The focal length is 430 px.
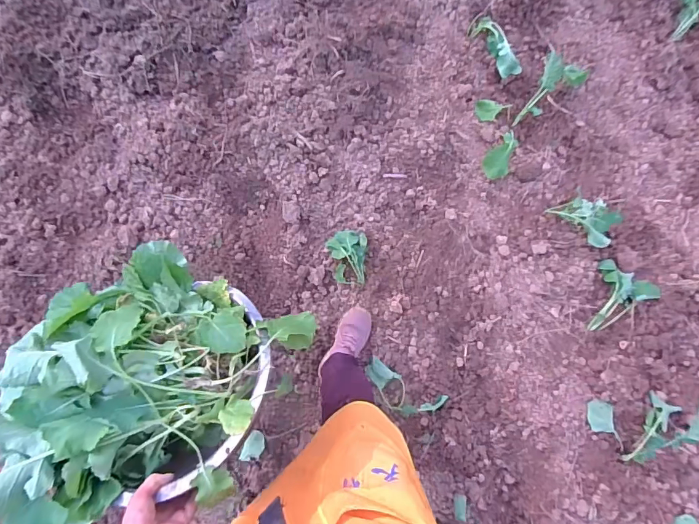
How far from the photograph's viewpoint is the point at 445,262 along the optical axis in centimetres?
135.9

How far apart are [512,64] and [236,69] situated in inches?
36.60

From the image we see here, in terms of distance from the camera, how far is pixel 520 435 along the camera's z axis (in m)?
1.232

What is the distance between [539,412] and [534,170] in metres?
0.756

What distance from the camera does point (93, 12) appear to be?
1520 millimetres

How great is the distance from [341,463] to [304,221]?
2.636 ft

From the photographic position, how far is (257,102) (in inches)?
56.34

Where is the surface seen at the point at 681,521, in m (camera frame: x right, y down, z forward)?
(0.930, 0.728, 1.196)

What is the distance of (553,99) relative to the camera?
1459 mm

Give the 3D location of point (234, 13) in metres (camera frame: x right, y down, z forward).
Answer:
(-0.417, -0.900, 1.544)

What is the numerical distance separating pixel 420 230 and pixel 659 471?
975 mm

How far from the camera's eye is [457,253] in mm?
1386

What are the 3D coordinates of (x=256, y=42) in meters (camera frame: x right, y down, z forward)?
(-0.330, -0.778, 1.512)

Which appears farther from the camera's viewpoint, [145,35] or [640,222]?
[145,35]

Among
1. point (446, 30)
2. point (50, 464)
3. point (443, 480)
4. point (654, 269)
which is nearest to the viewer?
point (50, 464)

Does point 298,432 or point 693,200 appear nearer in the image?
point 298,432

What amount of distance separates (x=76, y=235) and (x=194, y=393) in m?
1.116

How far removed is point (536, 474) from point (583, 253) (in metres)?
0.671

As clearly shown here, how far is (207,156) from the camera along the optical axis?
1.371 m

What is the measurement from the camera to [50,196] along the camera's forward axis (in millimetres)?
1413

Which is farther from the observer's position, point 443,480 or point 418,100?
point 418,100

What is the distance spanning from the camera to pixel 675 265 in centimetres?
132.9

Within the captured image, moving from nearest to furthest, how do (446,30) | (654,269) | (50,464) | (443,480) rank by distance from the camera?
(50,464)
(443,480)
(654,269)
(446,30)
